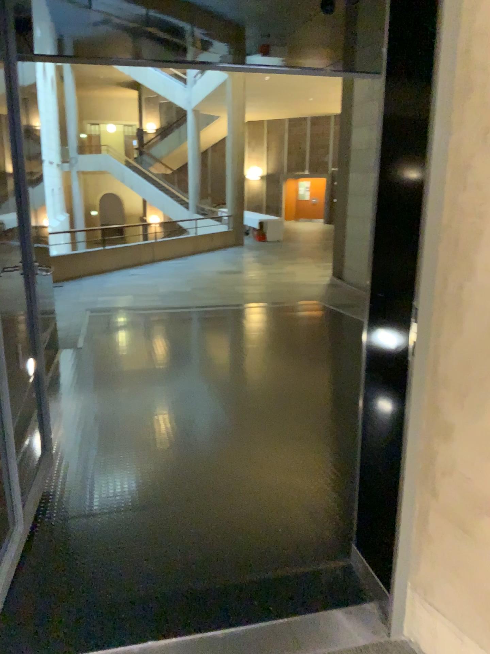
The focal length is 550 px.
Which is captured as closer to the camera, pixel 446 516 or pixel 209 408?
pixel 446 516

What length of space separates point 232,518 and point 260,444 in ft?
2.67

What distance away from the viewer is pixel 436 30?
1381 mm

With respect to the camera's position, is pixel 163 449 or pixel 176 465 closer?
pixel 176 465

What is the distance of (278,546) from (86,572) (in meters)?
0.77

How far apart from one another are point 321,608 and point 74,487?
143cm

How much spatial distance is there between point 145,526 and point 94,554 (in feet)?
0.87

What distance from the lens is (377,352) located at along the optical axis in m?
1.83

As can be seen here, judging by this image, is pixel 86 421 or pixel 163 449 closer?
pixel 163 449

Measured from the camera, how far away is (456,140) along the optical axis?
138 centimetres

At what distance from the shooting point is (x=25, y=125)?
2.51 metres

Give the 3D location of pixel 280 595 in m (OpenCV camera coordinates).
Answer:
(0.13, 1.00, 1.98)

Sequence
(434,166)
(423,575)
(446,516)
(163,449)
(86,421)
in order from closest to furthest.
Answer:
(434,166), (446,516), (423,575), (163,449), (86,421)

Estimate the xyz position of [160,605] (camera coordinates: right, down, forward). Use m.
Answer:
(-0.29, 1.01, 1.92)

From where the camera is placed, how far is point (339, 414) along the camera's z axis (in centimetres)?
366

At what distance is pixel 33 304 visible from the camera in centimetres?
268

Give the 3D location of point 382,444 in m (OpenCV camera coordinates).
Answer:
(0.47, 0.42, 1.84)

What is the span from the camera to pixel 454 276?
1.44m

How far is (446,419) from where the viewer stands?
59.9 inches

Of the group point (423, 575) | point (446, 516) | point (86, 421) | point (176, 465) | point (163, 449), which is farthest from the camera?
point (86, 421)

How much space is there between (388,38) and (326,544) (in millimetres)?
1895

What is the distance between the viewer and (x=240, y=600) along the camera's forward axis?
77.0 inches

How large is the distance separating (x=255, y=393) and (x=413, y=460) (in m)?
2.40
